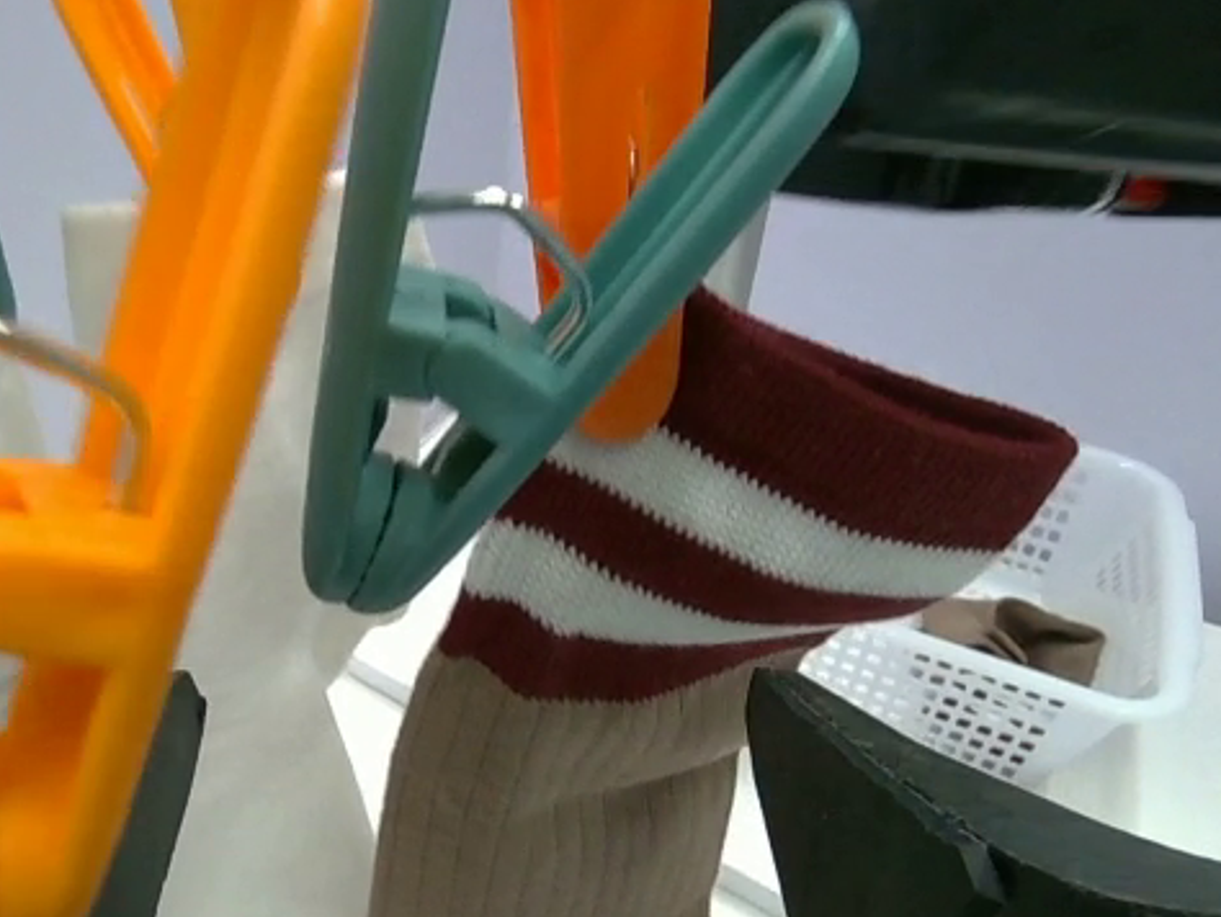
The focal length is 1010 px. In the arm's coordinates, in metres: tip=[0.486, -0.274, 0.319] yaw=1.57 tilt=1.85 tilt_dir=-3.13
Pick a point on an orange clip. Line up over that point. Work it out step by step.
Orange clip: pixel (614, 65)
Spot straight below the gripper: (469, 685)
Error right in the image ≈ 0.012 m
Error up in the image ≈ -0.007 m, ignoring height (the point only appears above the landing spot because of the viewpoint)
Image right, in the arm's axes = (cos(yaw), sin(yaw)) = (cos(1.57), sin(1.57)) = (0.001, 1.000)
Image up, in the arm's axes = (-sin(yaw), cos(yaw)) = (-1.000, 0.001)
Move = error right × image right + error up × image up = 0.012 × (0.001, 1.000) + (-0.007) × (-1.000, 0.001) = (0.007, 0.012) m
New position = tip + move = (0.486, -0.274) + (0.007, 0.012) = (0.493, -0.262) m
Length of the move = √(0.007² + 0.012²) = 0.014 m
Lined up before moving (within 0.02 m)? 0.014 < 0.02, so yes
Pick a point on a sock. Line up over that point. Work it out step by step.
Sock: pixel (815, 490)
Spot straight below the gripper: (469, 685)
Error right in the image ≈ 0.042 m
Error up in the image ≈ -0.004 m
Image right, in the arm's axes = (cos(yaw), sin(yaw)) = (cos(1.57), sin(1.57)) = (0.001, 1.000)
Image up, in the arm's axes = (-sin(yaw), cos(yaw)) = (-1.000, 0.001)
Move = error right × image right + error up × image up = 0.042 × (0.001, 1.000) + (-0.004) × (-1.000, 0.001) = (0.004, 0.042) m
New position = tip + move = (0.486, -0.274) + (0.004, 0.042) = (0.490, -0.232) m
Length of the move = √(0.004² + 0.042²) = 0.042 m
Lined up before moving (within 0.02 m)? 0.042 ≥ 0.02, so no
